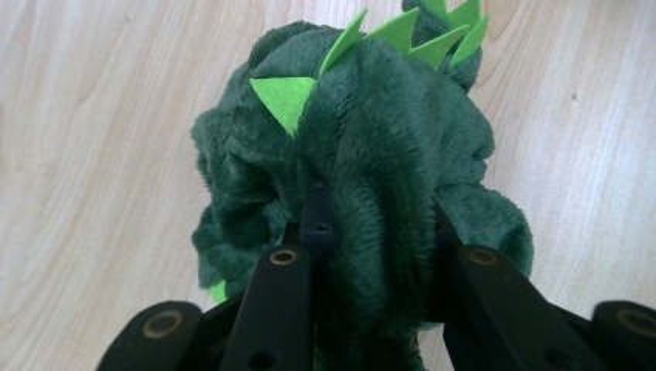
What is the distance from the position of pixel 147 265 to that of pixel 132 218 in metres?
0.03

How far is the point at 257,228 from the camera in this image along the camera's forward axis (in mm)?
134

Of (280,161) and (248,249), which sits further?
(248,249)

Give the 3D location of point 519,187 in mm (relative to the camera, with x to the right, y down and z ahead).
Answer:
(105, 1, 185)

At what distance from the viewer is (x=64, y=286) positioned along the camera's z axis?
19.9cm

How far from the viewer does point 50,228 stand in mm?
200

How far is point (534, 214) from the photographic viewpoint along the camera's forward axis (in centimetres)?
18.4

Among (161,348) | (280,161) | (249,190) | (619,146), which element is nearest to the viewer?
(161,348)

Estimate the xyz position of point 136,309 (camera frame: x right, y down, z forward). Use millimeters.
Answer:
(-113, 73, 196)

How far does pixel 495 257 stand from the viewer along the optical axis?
0.237 feet

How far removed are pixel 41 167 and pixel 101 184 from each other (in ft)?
0.13

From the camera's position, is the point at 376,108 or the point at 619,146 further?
the point at 619,146

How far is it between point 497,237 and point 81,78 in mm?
237

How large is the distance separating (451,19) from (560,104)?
0.10 meters

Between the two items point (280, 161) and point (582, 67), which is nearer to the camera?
point (280, 161)

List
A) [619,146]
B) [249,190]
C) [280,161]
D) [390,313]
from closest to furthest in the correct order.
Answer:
[390,313] → [280,161] → [249,190] → [619,146]

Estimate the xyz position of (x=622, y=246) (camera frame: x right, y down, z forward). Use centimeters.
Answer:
(16.0, 3.3, 18.1)

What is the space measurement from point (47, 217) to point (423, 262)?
0.23m

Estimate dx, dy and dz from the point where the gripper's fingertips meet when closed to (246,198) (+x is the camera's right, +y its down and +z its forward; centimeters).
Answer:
(-4.1, -0.2, 1.6)

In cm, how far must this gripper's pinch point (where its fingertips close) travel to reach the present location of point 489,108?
11.9

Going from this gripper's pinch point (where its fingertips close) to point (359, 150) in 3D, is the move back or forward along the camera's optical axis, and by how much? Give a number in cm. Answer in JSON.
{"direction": "back", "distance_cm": 3.3}

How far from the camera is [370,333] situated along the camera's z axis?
75mm

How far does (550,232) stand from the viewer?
183 mm

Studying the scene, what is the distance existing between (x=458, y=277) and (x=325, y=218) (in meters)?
0.03

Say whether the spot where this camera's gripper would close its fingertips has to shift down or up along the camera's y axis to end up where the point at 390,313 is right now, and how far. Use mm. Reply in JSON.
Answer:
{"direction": "down", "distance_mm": 21}

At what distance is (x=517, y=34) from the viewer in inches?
7.33

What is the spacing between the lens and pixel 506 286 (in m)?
0.06
